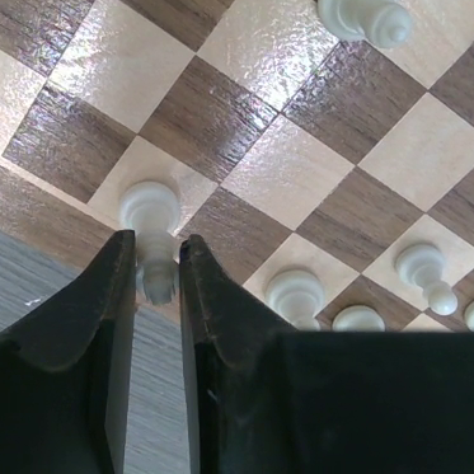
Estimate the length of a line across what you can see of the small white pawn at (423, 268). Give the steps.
True size ≈ 2.2 cm
Edges: (405, 250), (456, 301)
Size in the image = sqrt((456 - 405)^2 + (301 - 250)^2) = 72 px
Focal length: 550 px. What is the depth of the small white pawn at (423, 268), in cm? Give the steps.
Depth = focal length * true size / size in the image = 550 * 2.2 / 72 = 16.8 cm
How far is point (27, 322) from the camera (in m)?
0.084
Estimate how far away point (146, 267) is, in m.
0.139
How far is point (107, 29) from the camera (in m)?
0.150
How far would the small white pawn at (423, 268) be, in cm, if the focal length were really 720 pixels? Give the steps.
Depth = focal length * true size / size in the image = 720 * 2.2 / 72 = 22.0 cm
